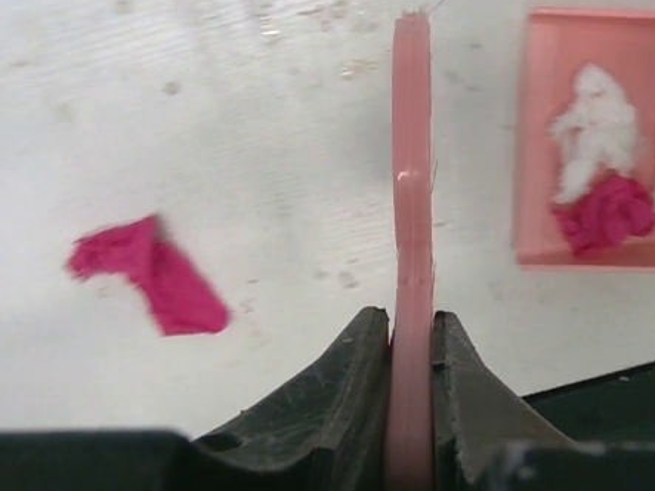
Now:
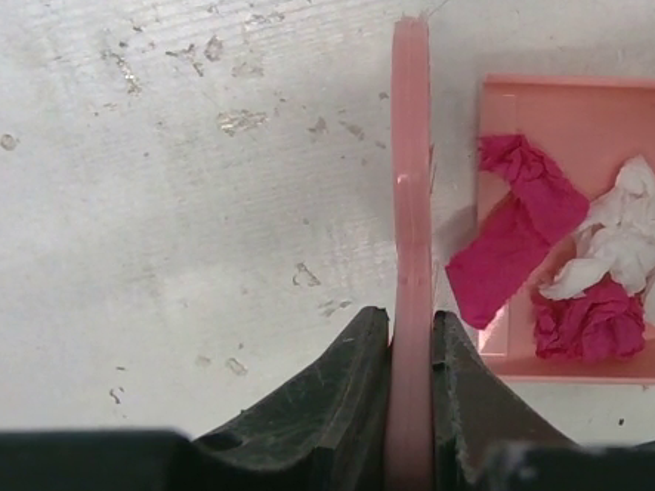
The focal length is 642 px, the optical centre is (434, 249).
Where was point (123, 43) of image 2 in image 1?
[266, 4]
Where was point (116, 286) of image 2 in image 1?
[251, 207]
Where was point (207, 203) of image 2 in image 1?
[328, 136]
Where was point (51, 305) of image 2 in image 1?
[198, 223]
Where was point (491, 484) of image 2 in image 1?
on the gripper
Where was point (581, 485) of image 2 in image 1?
on the gripper
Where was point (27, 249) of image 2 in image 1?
[182, 176]
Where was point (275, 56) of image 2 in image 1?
[387, 13]
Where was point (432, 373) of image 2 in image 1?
on the gripper
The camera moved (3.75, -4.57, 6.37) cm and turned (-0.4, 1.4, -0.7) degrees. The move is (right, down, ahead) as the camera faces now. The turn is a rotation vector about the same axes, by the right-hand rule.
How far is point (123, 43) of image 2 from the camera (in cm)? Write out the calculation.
Match in image 1: (266, 4)
Lens distortion: small
With the camera's turn undone = (266, 4) rotated by (0.4, -1.4, 0.7) degrees = (252, -5)
Disparity in x = 252 - 123 = 129 px
Pixels from centre = 252 - 434 = -182 px
Depth = (focal length * move right - pixels from centre * move ahead) / disparity = (642 * 3.75 - (-182) * 6.37) / 129 = (2407.5 - (-1159.34)) / 129 = 3566.84 / 129 = 27.6 cm
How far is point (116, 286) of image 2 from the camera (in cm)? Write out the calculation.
Match in image 1: (251, 207)
Lens distortion: small
With the camera's turn undone = (251, 207) rotated by (0.4, -1.4, 0.7) degrees = (234, 200)
Disparity in x = 234 - 116 = 118 px
Pixels from centre = 234 - 434 = -200 px
Depth = (focal length * move right - pixels from centre * move ahead) / disparity = (642 * 3.75 - (-200) * 6.37) / 118 = (2407.5 - (-1274)) / 118 = 3681.5 / 118 = 31.2 cm
